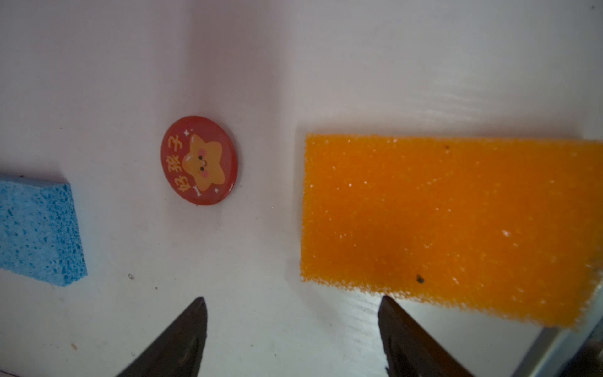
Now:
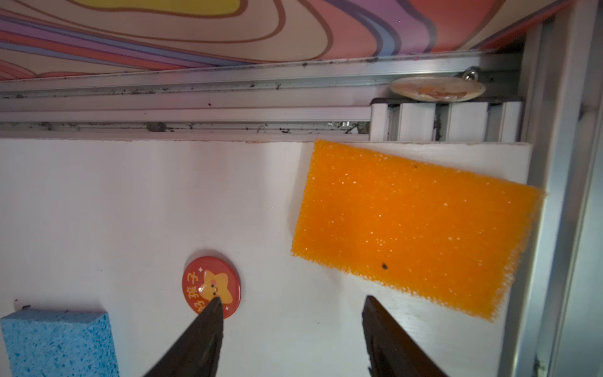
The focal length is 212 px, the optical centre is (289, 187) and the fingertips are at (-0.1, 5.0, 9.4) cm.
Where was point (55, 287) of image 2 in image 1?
[8, 145]
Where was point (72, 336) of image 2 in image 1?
[23, 200]
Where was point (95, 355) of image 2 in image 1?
[51, 227]
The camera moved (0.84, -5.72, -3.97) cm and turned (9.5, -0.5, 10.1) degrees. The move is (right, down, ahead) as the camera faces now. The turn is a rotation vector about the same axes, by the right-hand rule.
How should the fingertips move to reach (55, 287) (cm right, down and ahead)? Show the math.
In image 1: (8, 145)
Lens distortion: small, but non-square pixels can throw off triangulation
Depth ≈ 21.1 cm
Right of the camera ≈ -23.5 cm
Down from the camera ≈ 9.4 cm
Offset = (right, down, depth) - fingertips = (-23.5, 9.4, 21.1) - (-0.1, 5.0, 9.4) = (-23.4, 4.4, 11.7) cm
Between the fingers? no
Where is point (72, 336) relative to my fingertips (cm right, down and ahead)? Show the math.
In image 1: (23, 200)
Lens distortion: small, but non-square pixels can throw off triangulation
Depth ≈ 18.9 cm
Right of the camera ≈ -19.5 cm
Down from the camera ≈ 12.5 cm
Offset = (right, down, depth) - fingertips = (-19.5, 12.5, 18.9) - (-0.1, 5.0, 9.4) = (-19.4, 7.5, 9.5) cm
Between the fingers? no
